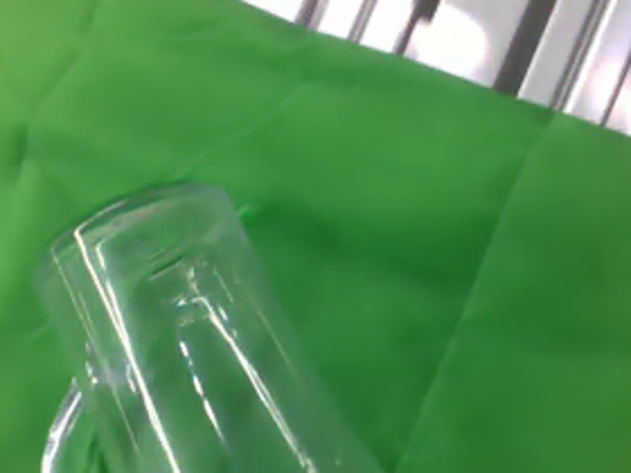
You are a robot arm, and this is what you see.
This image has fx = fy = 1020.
**Relative to the camera, is the spot at (80, 7) nearer than the spot at (625, 377)? Format: JSON**
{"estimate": false}

**Can you tell how far the spot at (262, 219) is from the camera? Give it in mm. Format: JSON**
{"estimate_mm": 375}

**what depth is the spot at (201, 246) at
Give it in mm. Format: JSON**
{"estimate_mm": 342}

**Let me know the depth of the spot at (271, 228). Give it in mm. Format: JSON**
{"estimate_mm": 374}

**how far is the spot at (201, 246) from the spot at (627, 5) in real life
Give it in mm. Format: JSON**
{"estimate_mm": 174}

**i need the depth for the spot at (627, 5)
Give it in mm. Format: JSON**
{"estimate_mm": 367}

**Distance from camera to the spot at (19, 257): does it exceed 300 millimetres? Format: JSON**
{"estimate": true}

